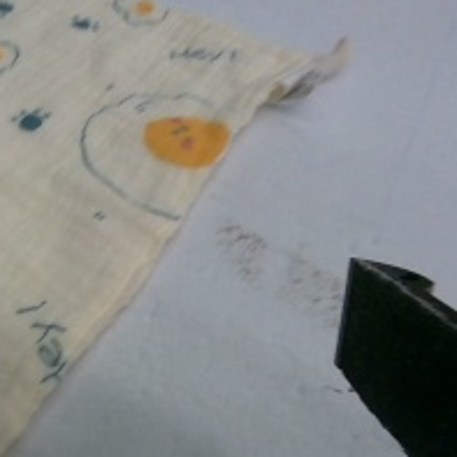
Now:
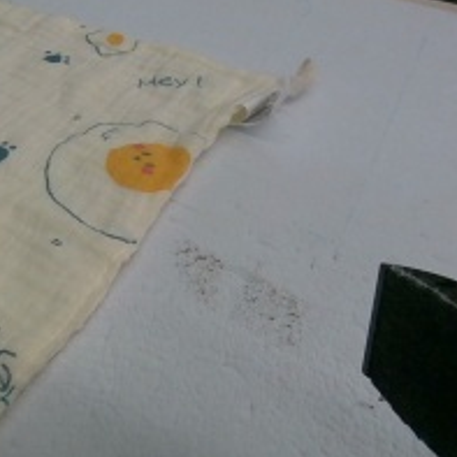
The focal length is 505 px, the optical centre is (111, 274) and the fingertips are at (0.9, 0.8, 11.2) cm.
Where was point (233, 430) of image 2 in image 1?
[284, 411]
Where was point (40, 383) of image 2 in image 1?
[90, 359]
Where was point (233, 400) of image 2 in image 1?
[282, 381]
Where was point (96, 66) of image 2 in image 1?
[126, 34]
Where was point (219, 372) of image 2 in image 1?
[267, 352]
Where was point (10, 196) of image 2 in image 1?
[47, 166]
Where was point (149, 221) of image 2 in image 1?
[191, 197]
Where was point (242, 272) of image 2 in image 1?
[285, 253]
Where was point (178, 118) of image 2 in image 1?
[214, 92]
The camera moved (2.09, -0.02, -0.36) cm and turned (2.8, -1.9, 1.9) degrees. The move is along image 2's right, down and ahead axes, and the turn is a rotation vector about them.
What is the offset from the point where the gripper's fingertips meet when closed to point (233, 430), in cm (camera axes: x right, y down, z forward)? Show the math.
In image 1: (284, 411)
Lens distortion: small
Corrected for the turn = (284, 411) rotated by (-2.8, 1.9, -1.9) degrees = (311, 433)
Shift in x = 311 − 233 = 78 px
Pixels from centre = 311 − 111 = 200 px
Depth = (focal length × move right − pixels from centre × move ahead) ÷ shift = (505 × 2.09 − 200 × (-0.36)) ÷ 78 = (1055.45 − (-72)) ÷ 78 = 1127.45 ÷ 78 = 14.5 cm
Right of the camera = (x − centre x) × depth ÷ focal length = (233 − 111) × 14.5 ÷ 505 = 3.5 cm
Down from the camera = (y − centre y) × depth ÷ focal length = (430 − 274) × 14.5 ÷ 505 = 4.5 cm
Offset = (right, down, depth) − fingertips = (3.5, 4.5, 14.5) − (0.9, 0.8, 11.2) = (2.6, 3.7, 3.3) cm
Between the fingers? no
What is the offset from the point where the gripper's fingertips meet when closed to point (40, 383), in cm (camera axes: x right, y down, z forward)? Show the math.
In image 1: (90, 359)
Lens distortion: small
Corrected for the turn = (90, 359) rotated by (-2.8, 1.9, -1.9) degrees = (110, 385)
Shift in x = 110 − 40 = 70 px
Pixels from centre = 110 − 111 = -1 px
Depth = (focal length × move right − pixels from centre × move ahead) ÷ shift = (505 × 2.09 − (-1) × (-0.36)) ÷ 70 = (1055.45 − 0.36) ÷ 70 = 1055.09 ÷ 70 = 15.1 cm
Right of the camera = (x − centre x) × depth ÷ focal length = (40 − 111) × 15.1 ÷ 505 = -2.1 cm
Down from the camera = (y − centre y) × depth ÷ focal length = (383 − 274) × 15.1 ÷ 505 = 3.3 cm
Offset = (right, down, depth) − fingertips = (-2.1, 3.3, 15.1) − (0.9, 0.8, 11.2) = (-3.0, 2.5, 3.9) cm
Between the fingers? no
